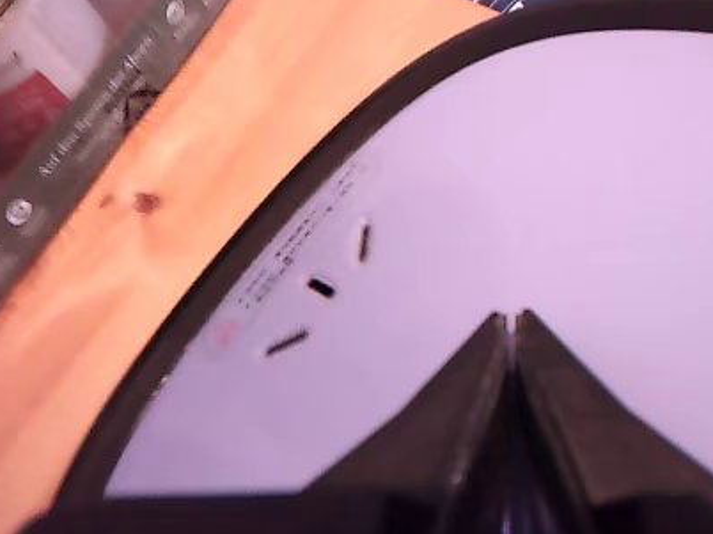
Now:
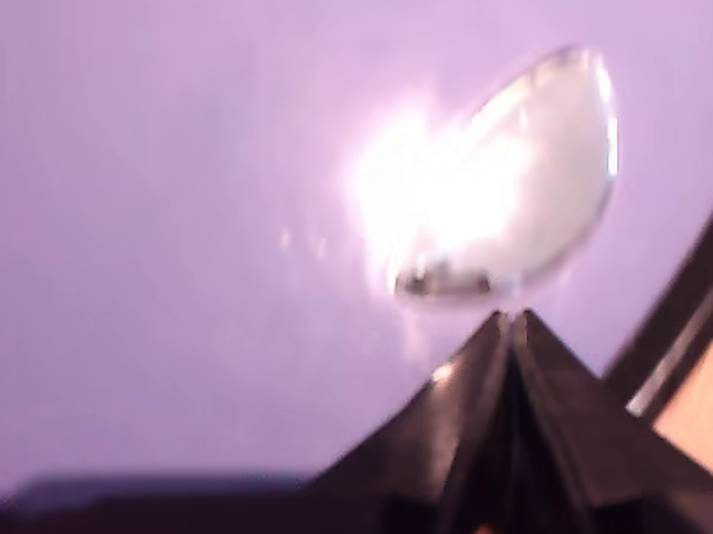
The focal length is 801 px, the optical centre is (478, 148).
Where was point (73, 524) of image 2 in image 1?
on the gripper
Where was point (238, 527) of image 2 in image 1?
on the gripper
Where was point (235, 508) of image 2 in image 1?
on the gripper
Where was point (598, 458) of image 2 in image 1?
on the gripper
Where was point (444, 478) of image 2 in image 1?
on the gripper
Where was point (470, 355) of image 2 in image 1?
on the gripper
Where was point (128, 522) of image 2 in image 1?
on the gripper
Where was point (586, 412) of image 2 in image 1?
on the gripper
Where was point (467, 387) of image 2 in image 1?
on the gripper
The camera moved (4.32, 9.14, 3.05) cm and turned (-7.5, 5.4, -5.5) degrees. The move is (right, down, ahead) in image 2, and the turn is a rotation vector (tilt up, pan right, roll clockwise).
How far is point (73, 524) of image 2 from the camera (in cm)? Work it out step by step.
Same point in image 1: it moves with the camera, so can't triangulate
Depth by eye ~ 5.7 cm
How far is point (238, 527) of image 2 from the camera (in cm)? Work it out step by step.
Same point in image 1: it moves with the camera, so can't triangulate
Depth by eye ~ 5.6 cm
